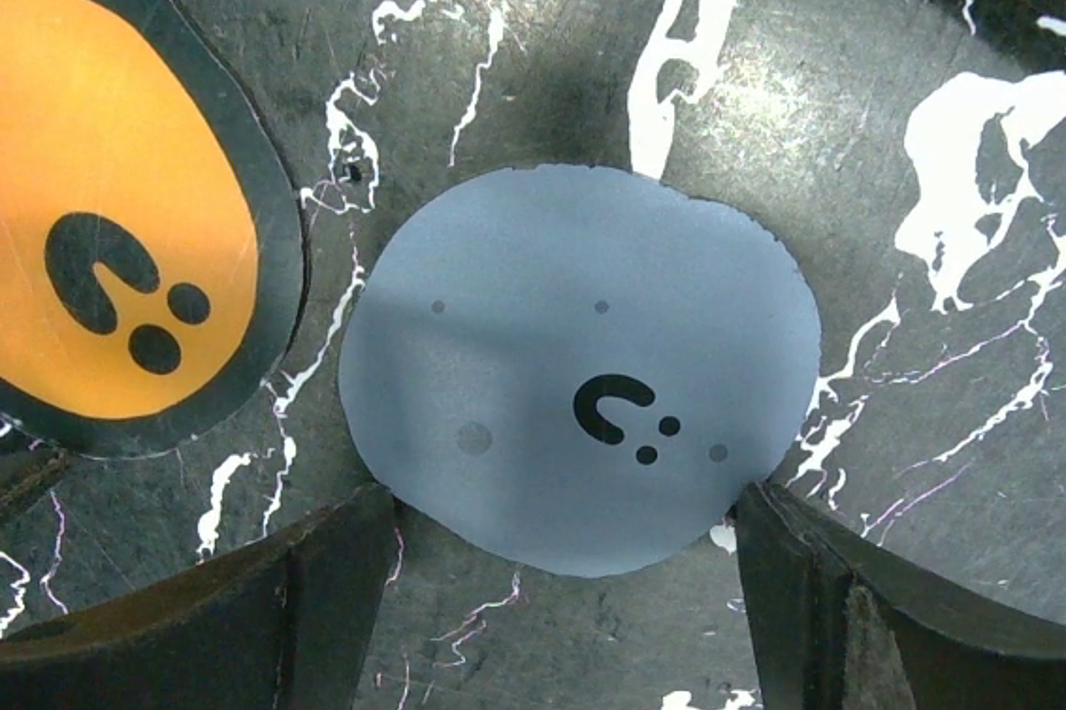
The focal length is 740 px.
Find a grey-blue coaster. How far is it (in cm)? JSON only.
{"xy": [584, 343], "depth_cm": 13.7}
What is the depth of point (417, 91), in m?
0.121
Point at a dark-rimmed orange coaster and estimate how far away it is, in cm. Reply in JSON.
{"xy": [153, 258], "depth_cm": 13.2}
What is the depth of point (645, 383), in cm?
14.0
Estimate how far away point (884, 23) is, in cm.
11.7
